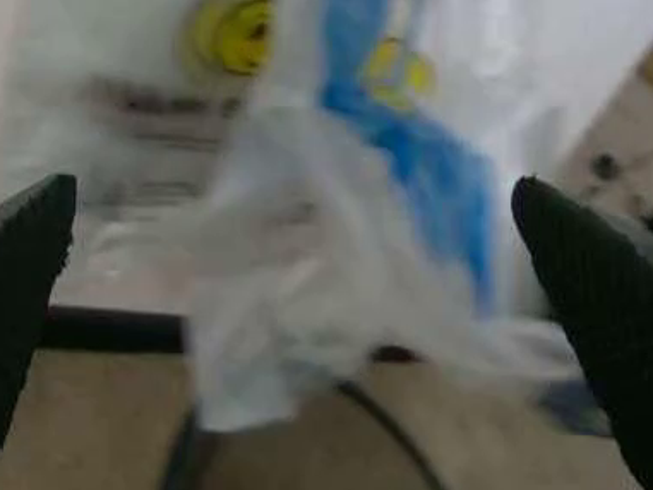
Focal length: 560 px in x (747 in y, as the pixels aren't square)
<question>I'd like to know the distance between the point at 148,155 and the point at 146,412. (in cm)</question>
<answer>29 centimetres</answer>
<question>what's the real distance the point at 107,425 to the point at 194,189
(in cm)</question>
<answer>25 centimetres</answer>
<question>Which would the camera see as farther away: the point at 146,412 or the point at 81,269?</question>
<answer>the point at 146,412</answer>
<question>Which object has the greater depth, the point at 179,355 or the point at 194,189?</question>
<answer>the point at 179,355</answer>
